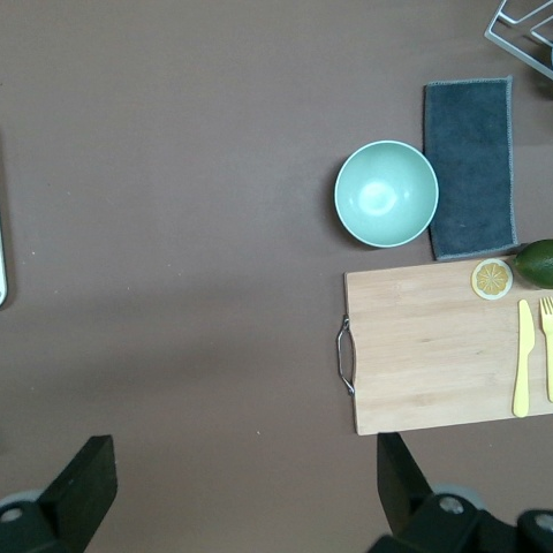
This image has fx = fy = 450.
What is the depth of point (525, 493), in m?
0.667
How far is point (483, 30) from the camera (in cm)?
59.3
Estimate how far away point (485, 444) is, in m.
0.656
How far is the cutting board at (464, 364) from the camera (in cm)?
65.4
